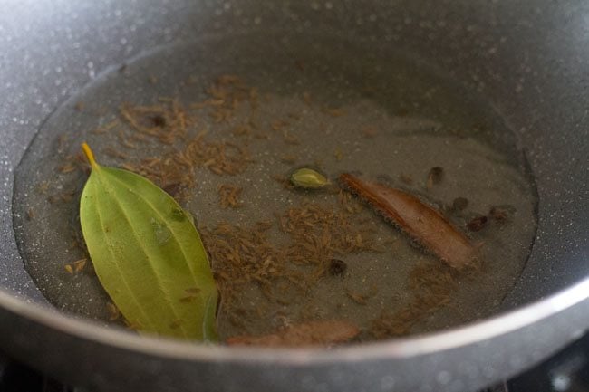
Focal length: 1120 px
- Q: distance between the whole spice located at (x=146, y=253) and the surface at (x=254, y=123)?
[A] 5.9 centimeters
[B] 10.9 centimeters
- A
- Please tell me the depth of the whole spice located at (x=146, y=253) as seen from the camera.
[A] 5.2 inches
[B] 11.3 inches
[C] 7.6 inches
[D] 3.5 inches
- B
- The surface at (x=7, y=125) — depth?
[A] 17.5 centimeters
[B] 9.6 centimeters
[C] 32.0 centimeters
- C
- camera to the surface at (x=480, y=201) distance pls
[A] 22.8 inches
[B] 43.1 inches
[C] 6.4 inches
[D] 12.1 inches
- D
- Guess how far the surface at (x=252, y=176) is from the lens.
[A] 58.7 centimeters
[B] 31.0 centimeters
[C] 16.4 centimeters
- B
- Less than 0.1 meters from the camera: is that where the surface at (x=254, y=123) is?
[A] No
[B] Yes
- A
